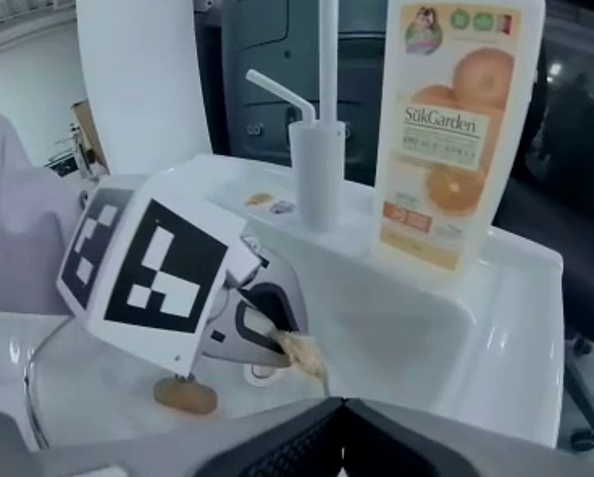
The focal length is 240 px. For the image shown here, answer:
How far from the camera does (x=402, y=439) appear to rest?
2.22 inches

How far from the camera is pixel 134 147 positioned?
52.5 cm

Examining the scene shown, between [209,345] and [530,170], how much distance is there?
522 mm

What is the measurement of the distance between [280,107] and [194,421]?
59.0cm

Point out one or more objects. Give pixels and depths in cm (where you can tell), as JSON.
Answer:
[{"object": "curved faucet", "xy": [330, 16]}, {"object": "white cup", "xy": [313, 168], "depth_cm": 24.6}, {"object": "orange-labelled dish soap bottle", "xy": [457, 97], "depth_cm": 11.9}]

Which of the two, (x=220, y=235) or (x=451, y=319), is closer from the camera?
(x=220, y=235)

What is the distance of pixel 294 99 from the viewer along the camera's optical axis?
237 millimetres

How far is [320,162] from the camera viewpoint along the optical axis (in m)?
0.240

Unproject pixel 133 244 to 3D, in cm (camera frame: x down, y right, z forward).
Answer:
(0.1, -7.6, 10.7)

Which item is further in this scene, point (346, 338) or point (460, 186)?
point (346, 338)

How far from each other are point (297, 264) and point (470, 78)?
0.811ft

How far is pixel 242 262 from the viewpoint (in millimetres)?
154

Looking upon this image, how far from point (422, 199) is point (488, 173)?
0.166 ft

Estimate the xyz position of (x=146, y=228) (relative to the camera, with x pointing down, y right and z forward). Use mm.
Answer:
(-6, -71, 110)

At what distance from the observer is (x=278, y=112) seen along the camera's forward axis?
1.794 feet

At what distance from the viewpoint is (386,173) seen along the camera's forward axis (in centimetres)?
18.1

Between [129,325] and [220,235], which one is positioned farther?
[220,235]

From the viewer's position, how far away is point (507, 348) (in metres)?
0.115
